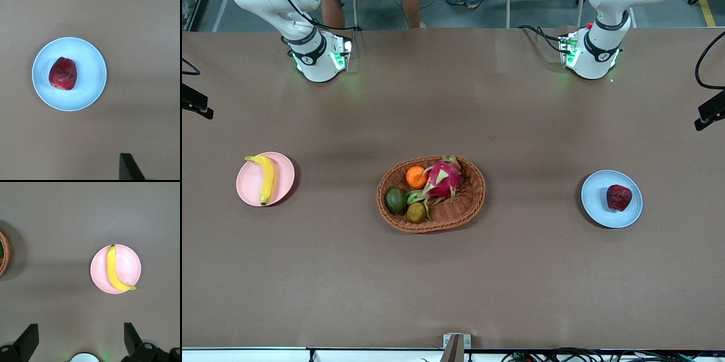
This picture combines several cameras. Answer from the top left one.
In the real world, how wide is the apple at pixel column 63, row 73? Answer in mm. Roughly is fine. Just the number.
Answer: 64
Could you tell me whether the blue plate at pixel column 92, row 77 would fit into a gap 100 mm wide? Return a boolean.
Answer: false
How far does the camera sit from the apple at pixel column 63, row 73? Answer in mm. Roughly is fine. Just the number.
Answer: 523
